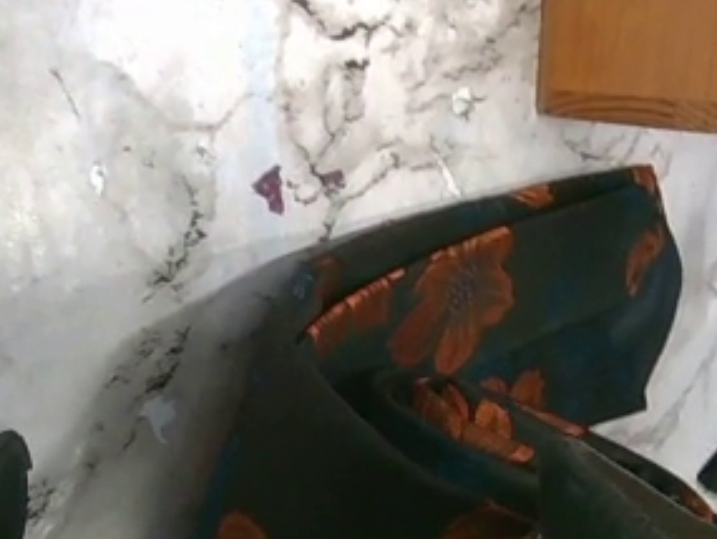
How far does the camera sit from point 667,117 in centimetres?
22.9

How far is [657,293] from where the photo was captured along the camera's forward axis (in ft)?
0.974

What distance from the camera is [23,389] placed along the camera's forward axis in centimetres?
14.9

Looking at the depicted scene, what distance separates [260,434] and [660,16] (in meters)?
0.133

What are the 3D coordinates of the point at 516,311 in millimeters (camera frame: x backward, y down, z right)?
(-239, 10, 38)

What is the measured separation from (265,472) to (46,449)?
35 mm

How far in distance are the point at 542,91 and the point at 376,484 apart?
13.0cm

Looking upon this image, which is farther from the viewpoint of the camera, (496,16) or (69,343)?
(496,16)

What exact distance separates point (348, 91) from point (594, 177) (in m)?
0.099

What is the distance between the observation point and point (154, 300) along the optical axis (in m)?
0.166

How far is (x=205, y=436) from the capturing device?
0.595 ft

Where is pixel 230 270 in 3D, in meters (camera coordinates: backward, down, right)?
(-0.179, 0.000, -0.023)

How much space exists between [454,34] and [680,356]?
0.194 meters

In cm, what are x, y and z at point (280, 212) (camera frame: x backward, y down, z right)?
(-18.6, -1.0, -1.5)

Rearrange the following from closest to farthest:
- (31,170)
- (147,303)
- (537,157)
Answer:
1. (31,170)
2. (147,303)
3. (537,157)

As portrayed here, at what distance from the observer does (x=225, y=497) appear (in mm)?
165

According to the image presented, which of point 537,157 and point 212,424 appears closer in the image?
point 212,424

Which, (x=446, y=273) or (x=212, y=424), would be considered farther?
(x=446, y=273)

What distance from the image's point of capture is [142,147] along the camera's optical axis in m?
0.158

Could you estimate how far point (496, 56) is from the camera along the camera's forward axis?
23.3 centimetres

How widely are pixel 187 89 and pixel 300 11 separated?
0.030 metres

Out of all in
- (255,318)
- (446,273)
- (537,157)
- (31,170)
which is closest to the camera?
(31,170)

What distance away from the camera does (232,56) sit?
0.558 ft
